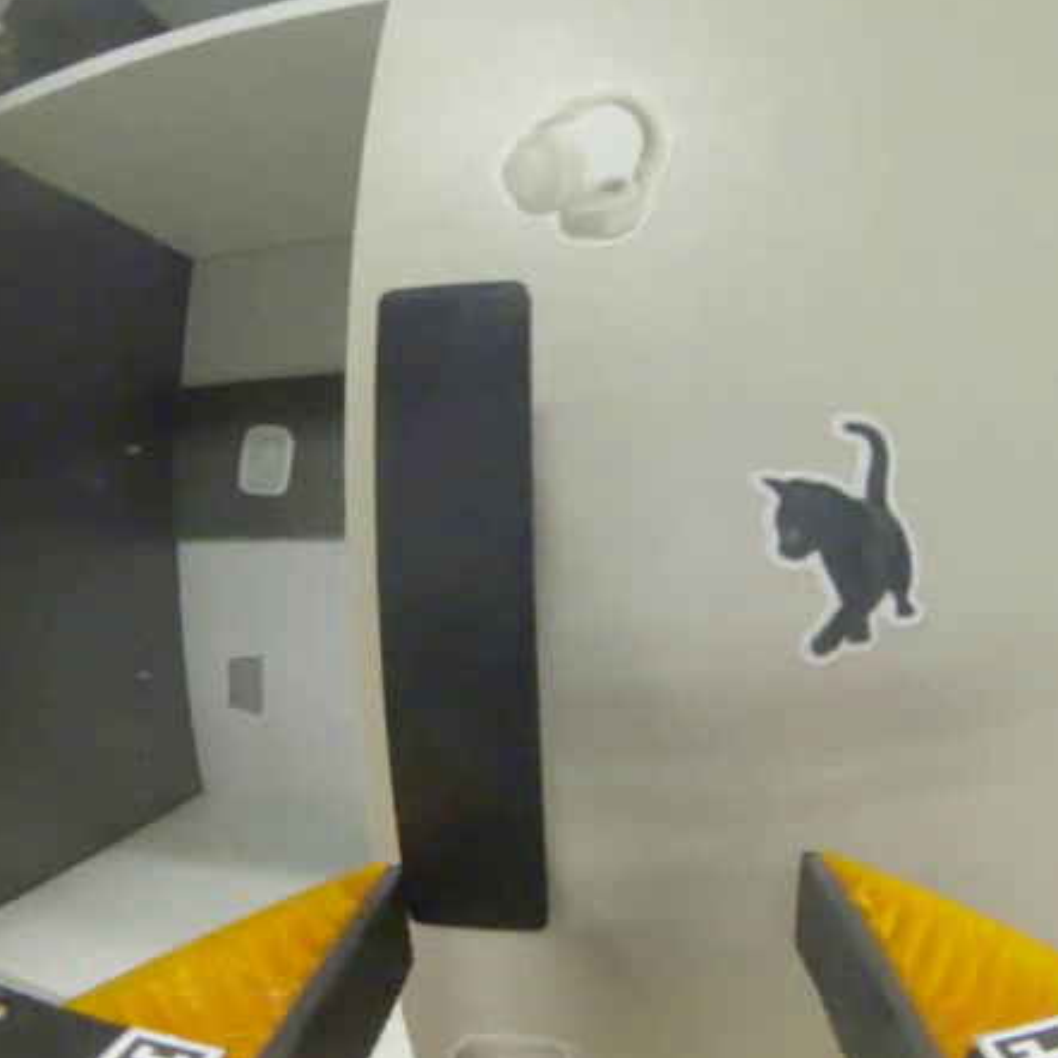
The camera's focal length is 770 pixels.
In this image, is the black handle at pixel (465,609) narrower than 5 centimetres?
yep
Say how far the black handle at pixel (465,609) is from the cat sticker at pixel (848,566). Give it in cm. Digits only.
8.5
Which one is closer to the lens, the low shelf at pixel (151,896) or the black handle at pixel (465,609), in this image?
black handle
